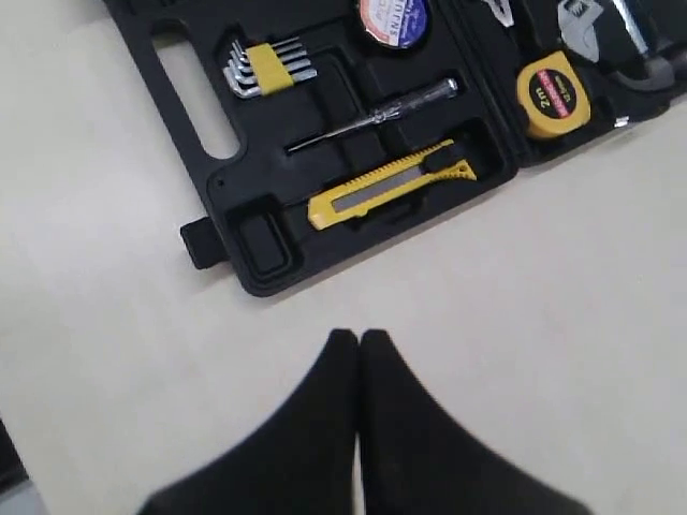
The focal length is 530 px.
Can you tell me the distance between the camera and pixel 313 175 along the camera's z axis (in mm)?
346

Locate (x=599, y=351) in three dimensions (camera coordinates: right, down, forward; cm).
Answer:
(19.7, 8.9, 41.1)

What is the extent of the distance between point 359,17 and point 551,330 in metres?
0.269

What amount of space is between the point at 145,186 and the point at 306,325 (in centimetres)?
13.8

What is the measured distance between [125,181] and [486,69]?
0.264 m

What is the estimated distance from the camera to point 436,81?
38.3 cm

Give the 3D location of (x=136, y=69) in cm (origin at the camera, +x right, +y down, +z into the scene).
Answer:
(-13.6, -11.0, 35.2)

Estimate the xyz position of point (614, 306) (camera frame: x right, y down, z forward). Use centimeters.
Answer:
(21.4, 5.5, 42.1)

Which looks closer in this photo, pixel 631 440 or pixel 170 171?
pixel 170 171

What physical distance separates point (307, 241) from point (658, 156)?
325mm

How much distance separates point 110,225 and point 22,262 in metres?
0.052

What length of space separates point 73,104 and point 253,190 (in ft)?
0.416

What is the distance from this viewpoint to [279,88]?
351mm

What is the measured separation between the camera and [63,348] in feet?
1.029

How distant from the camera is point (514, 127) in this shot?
387 mm

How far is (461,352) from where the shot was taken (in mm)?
380

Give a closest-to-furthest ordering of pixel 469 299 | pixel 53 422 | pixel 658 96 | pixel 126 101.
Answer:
1. pixel 53 422
2. pixel 126 101
3. pixel 469 299
4. pixel 658 96

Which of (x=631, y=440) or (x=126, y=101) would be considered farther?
(x=631, y=440)

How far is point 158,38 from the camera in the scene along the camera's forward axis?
13.83 inches

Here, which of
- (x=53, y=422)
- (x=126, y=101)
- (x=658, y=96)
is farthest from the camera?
(x=658, y=96)

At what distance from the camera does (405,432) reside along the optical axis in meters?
0.075

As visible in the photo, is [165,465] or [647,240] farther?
[647,240]

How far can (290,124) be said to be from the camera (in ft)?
1.140
